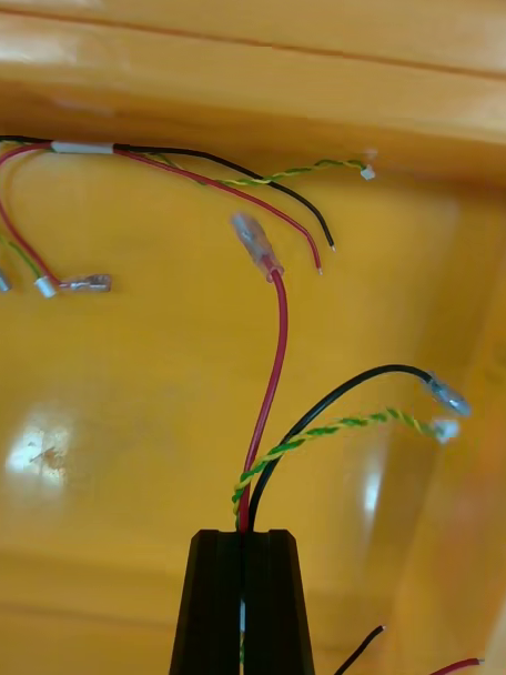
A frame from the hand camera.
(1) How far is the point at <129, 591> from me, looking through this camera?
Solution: 10.0 inches
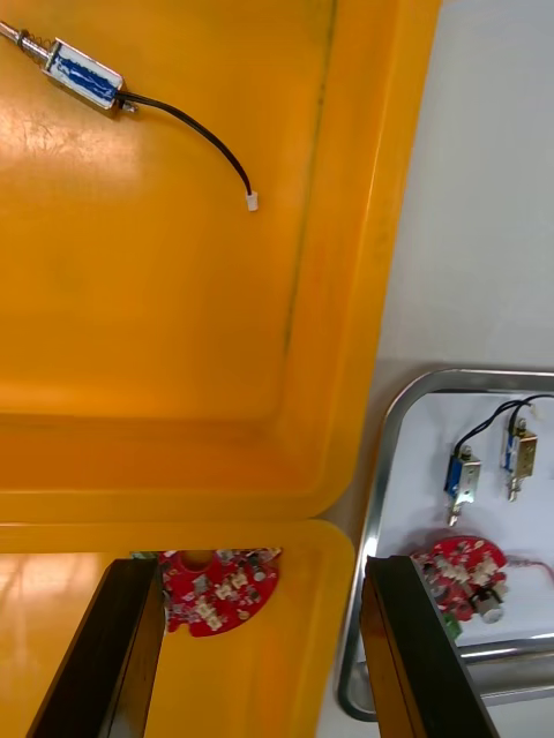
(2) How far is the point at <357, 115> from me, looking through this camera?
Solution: 7.4 inches
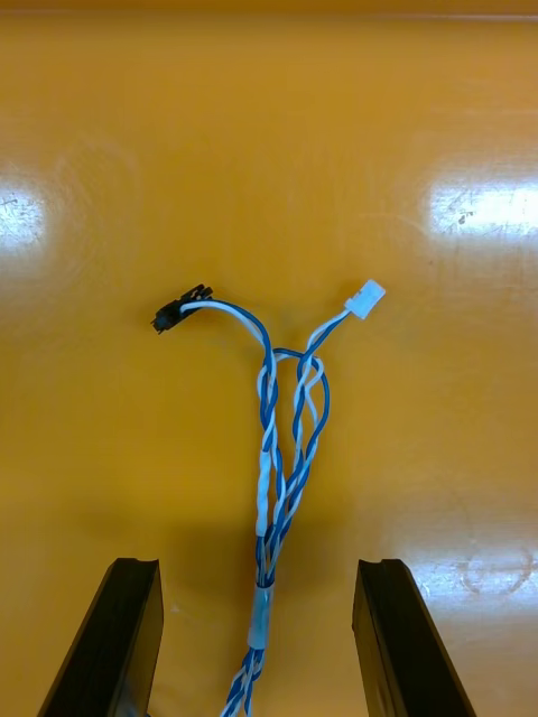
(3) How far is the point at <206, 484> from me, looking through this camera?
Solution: 4.5 inches
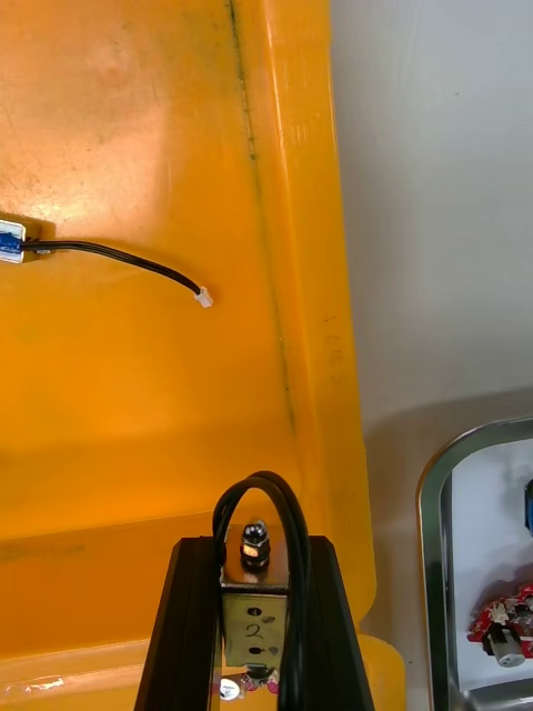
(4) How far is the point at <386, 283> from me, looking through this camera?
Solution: 7.8 inches
